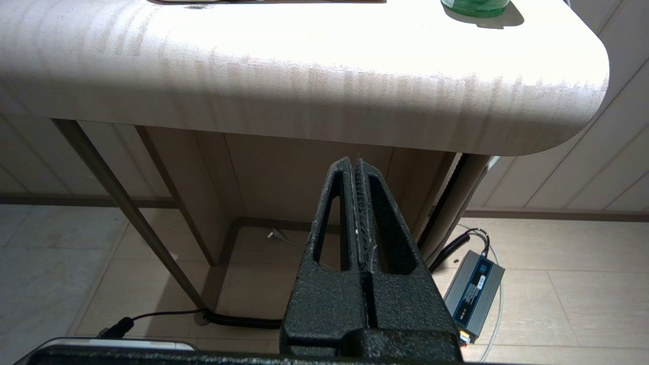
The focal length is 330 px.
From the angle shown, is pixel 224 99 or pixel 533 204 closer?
pixel 224 99

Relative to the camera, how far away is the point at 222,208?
0.92m

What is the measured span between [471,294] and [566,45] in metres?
0.79

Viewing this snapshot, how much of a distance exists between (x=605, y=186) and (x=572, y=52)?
98.7 cm

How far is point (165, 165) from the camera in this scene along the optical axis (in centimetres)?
58.1

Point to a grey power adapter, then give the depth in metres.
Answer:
(474, 287), 0.867 metres

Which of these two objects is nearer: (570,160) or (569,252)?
(570,160)

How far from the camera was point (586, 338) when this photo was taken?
0.85 metres

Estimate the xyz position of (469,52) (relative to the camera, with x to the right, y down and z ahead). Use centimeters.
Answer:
(9.0, -8.0, 19.9)

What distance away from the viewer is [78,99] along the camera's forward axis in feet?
0.77

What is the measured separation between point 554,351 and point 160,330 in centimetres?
102.1

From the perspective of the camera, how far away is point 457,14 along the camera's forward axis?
22.1cm

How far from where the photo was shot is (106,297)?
0.85 meters

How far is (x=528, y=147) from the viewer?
231 mm

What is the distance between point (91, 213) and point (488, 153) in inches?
45.43

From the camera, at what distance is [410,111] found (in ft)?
0.71

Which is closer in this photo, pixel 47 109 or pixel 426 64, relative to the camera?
pixel 426 64

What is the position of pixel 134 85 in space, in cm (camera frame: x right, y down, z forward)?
(-12.9, -6.6, 22.0)

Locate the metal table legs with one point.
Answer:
(126, 208)
